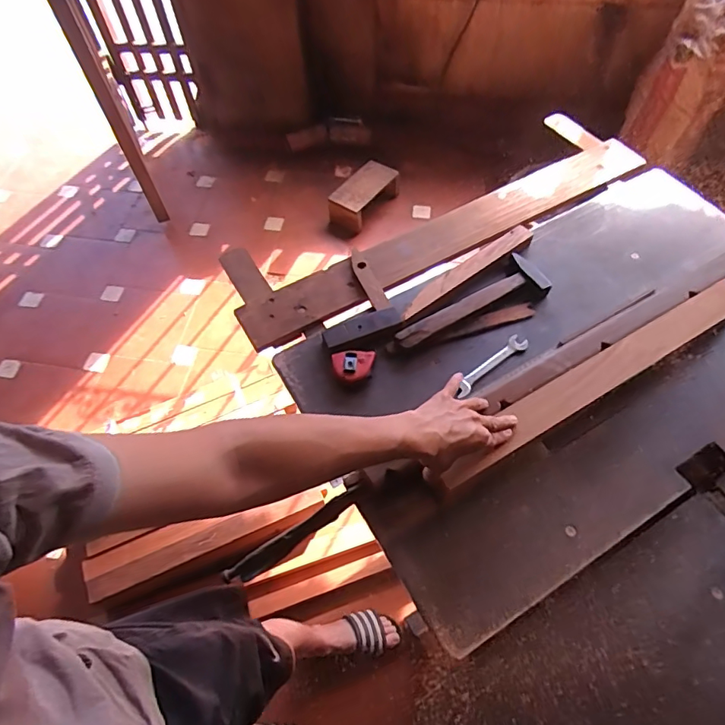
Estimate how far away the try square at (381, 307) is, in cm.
84.0
